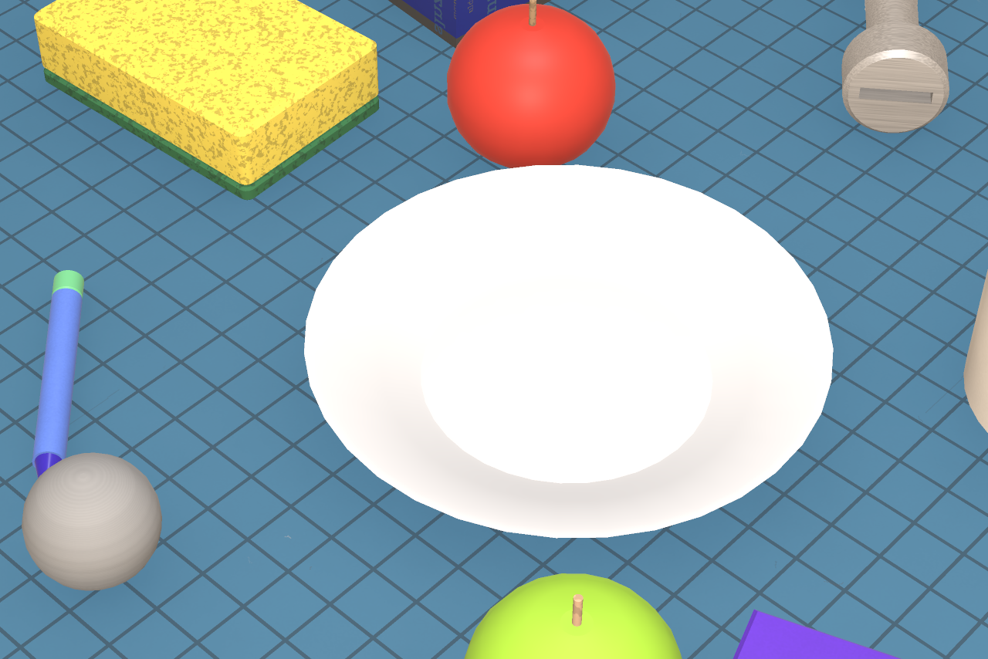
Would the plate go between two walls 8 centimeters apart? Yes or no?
no
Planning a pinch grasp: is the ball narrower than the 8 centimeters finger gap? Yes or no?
yes
